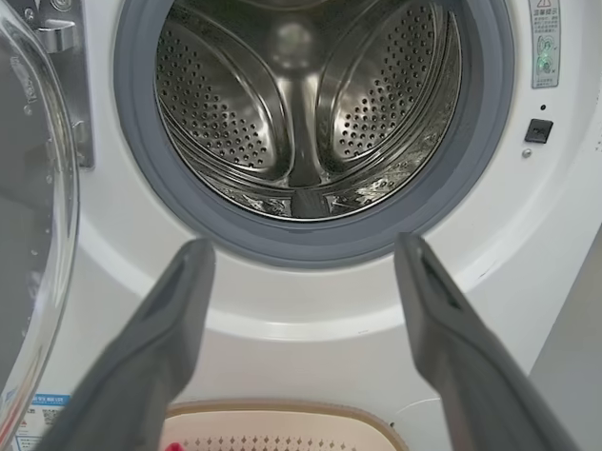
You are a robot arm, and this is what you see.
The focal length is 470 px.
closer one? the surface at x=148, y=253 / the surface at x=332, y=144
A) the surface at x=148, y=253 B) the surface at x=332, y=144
A
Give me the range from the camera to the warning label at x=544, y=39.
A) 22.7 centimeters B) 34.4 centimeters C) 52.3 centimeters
B
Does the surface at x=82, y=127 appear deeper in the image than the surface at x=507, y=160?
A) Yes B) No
B
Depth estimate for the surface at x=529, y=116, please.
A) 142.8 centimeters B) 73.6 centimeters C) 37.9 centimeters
C
